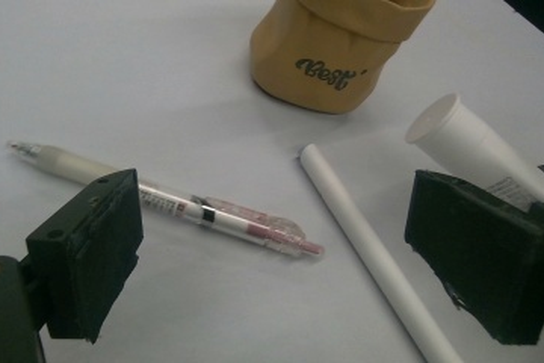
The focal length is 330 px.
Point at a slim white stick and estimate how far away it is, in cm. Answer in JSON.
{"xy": [428, 336], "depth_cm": 14.3}
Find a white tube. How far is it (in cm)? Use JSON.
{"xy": [448, 132], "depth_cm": 13.1}
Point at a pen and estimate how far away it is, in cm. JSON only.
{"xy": [245, 223], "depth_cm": 15.0}
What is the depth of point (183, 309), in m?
0.131
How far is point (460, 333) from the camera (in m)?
0.157
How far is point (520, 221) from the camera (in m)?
0.064
